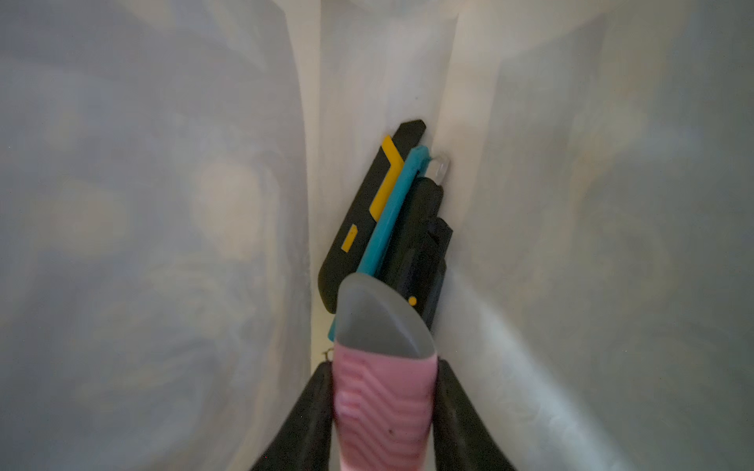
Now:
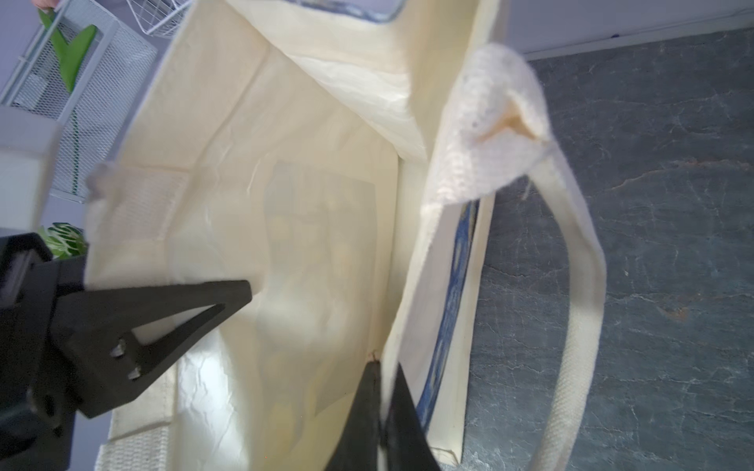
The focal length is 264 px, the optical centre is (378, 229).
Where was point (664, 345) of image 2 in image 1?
out of view
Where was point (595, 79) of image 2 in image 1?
out of view
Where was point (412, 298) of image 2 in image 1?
moved
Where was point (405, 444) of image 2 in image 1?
on the gripper
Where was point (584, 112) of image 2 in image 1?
out of view
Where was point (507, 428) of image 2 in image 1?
out of view
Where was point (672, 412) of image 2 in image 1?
out of view
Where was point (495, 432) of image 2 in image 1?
out of view
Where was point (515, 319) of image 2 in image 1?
out of view
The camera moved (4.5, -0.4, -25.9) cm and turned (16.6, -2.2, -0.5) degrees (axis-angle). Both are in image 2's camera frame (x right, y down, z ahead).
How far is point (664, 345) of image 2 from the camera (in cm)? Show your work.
Match in image 1: out of view, so can't triangulate
Depth by eye ≈ 25.2 cm
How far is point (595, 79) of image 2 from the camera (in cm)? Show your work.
Match in image 1: out of view, so can't triangulate
Depth by eye ≈ 34.5 cm
